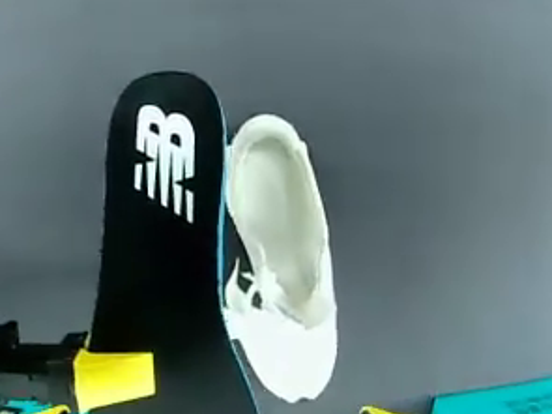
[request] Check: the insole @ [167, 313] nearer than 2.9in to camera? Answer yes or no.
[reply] No
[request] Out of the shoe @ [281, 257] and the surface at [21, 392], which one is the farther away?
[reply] The shoe @ [281, 257]
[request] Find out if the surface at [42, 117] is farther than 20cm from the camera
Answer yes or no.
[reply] Yes
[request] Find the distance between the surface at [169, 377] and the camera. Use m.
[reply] Approx. 0.17m
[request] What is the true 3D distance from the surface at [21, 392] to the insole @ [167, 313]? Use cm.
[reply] Approx. 8cm
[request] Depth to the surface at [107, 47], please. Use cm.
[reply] Approx. 43cm
